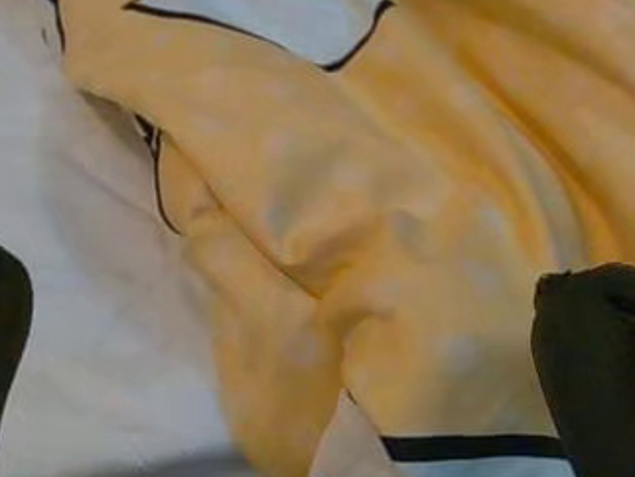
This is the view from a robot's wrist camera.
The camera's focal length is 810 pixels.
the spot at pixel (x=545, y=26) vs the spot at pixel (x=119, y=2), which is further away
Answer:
The spot at pixel (x=119, y=2).
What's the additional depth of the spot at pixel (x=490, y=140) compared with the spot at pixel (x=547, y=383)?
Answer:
18.1 cm.
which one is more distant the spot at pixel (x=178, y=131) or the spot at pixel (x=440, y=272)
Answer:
The spot at pixel (x=178, y=131).
